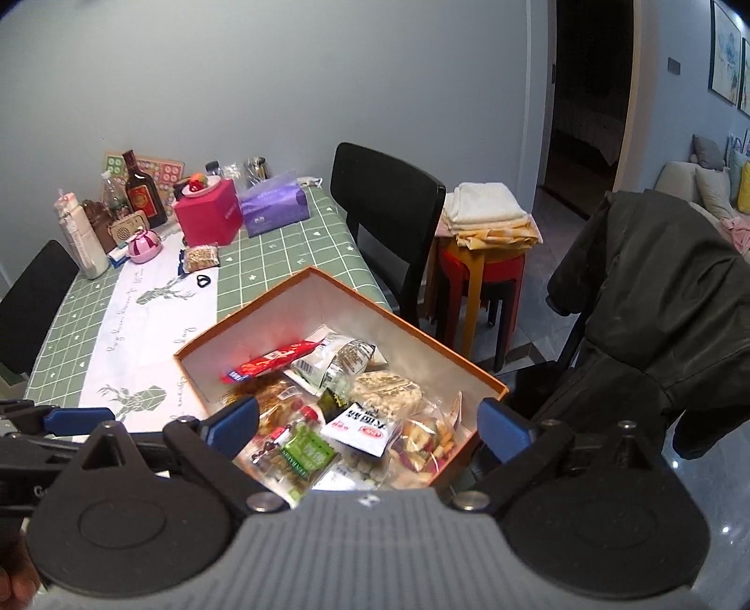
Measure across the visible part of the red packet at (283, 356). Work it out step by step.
True span ≈ 14.1 cm
Endpoints: (222, 379), (322, 342)
Span in the image = √((322 - 222)² + (379 - 342)²) = 107 px
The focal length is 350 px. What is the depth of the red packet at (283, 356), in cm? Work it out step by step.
Depth = focal length × true span / span in the image = 350 × 14.1 / 107 = 46.1 cm
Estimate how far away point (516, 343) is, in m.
1.40
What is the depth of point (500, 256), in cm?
96.5
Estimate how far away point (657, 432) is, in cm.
42.0
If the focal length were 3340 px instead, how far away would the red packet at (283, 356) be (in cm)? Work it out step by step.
Depth = focal length × true span / span in the image = 3340 × 14.1 / 107 = 440.1 cm
